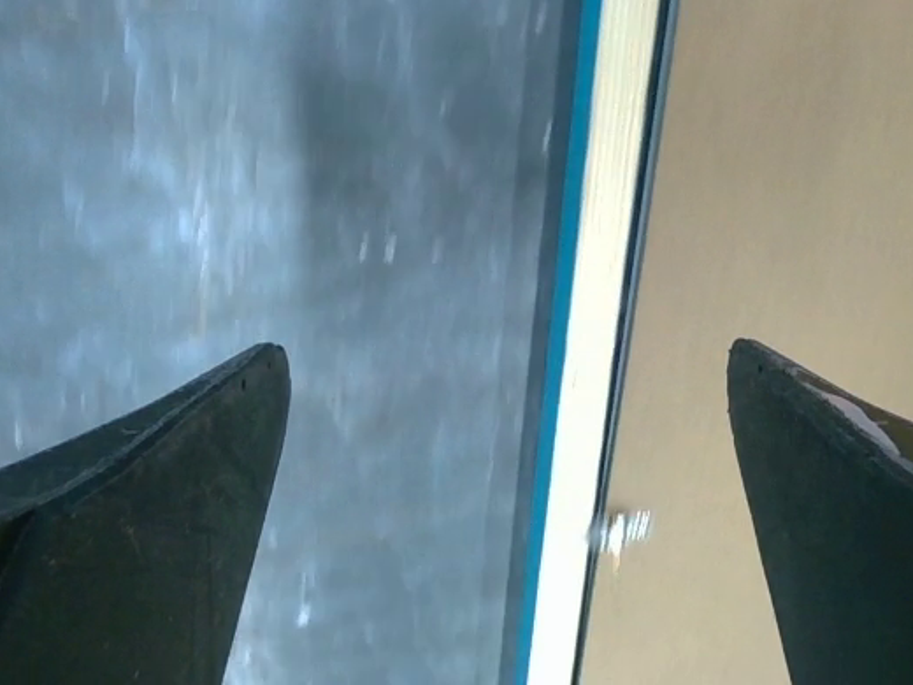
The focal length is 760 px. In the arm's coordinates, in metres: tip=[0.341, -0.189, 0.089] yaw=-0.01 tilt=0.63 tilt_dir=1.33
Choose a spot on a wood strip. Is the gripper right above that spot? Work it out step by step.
Wood strip: at (622, 194)
Going straight down, the gripper lands at: (462, 257)
Gap right in the image ≈ 0.044 m
Gap up in the image ≈ 0.019 m
Image right, in the arm's axes = (cos(yaw), sin(yaw)) = (cos(-0.01), sin(-0.01)) = (1.000, -0.010)
Image up, in the arm's axes = (-sin(yaw), cos(yaw)) = (0.010, 1.000)
Move = gap right · image right + gap up · image up = 0.044 · (1.000, -0.010) + 0.019 · (0.010, 1.000) = (0.044, 0.019) m
Target = tip + move = (0.341, -0.189) + (0.044, 0.019) = (0.385, -0.170) m
Distance to move = √(0.044² + 0.019²) = 0.048 m
Lined up (within 0.02 m)? 0.048 ≥ 0.02, so no
